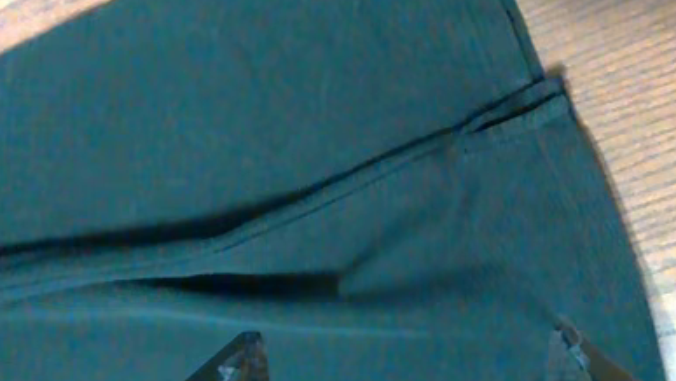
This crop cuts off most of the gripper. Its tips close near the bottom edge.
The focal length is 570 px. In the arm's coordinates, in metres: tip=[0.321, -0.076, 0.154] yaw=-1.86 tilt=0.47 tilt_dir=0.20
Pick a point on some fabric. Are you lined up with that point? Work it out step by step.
Fabric: pixel (275, 154)
Going straight down, the gripper lands at: (488, 237)
Offset right in the image ≈ -0.105 m
Offset up in the image ≈ 0.036 m
Image right, in the arm's axes = (cos(yaw), sin(yaw)) = (cos(-1.86), sin(-1.86)) = (-0.285, -0.958)
Image up, in the arm's axes = (-sin(yaw), cos(yaw)) = (0.958, -0.285)
Move = offset right × image right + offset up × image up = -0.105 × (-0.285, -0.958) + 0.036 × (0.958, -0.285) = (0.064, 0.090) m
Target = tip + move = (0.321, -0.076) + (0.064, 0.090) = (0.385, 0.014) m
Distance to move = √(0.064² + 0.090²) = 0.110 m
Lined up (within 0.02 m)? 0.110 ≥ 0.02, so no
